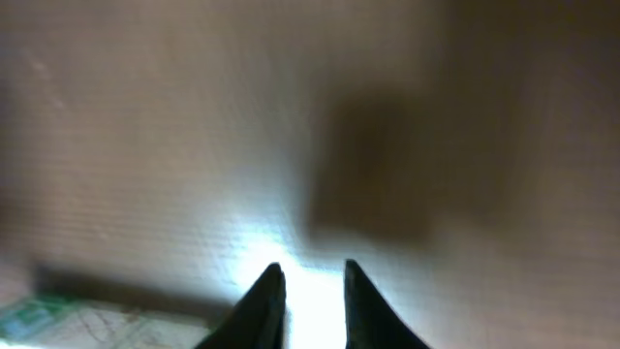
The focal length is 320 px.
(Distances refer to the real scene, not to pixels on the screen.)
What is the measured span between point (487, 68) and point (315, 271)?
0.094 m

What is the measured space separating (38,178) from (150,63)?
0.073 meters

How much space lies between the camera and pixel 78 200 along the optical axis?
133 millimetres

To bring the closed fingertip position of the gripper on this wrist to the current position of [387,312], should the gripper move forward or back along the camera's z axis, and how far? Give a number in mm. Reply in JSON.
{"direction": "back", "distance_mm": 31}

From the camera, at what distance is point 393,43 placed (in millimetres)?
107

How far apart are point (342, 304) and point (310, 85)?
0.273 feet

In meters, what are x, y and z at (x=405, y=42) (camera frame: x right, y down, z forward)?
(0.034, -0.045, 0.107)

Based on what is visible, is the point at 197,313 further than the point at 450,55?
Yes

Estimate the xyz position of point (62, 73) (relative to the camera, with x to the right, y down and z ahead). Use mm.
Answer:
(-101, -41, 128)

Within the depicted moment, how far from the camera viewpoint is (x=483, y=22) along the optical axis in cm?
10.2

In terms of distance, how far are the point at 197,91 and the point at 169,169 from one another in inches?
1.29

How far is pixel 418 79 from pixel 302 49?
0.042m

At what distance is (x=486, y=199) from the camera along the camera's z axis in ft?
0.355

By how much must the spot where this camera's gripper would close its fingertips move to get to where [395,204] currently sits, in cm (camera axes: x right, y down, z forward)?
(3.2, -2.4, 1.8)

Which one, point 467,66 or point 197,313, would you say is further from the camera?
point 197,313

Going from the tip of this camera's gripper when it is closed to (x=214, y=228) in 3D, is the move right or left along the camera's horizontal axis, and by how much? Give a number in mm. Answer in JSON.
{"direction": "left", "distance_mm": 37}

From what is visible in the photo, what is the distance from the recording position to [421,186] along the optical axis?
0.111m

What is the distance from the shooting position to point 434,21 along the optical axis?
0.344 ft

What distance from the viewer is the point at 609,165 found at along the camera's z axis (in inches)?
3.99

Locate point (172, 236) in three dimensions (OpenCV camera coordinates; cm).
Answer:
(-5.5, 2.6, 12.8)

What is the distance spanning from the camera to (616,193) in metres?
0.102

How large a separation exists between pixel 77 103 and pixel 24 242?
0.069 m

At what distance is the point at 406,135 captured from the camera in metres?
0.110

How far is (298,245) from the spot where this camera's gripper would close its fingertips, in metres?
0.027
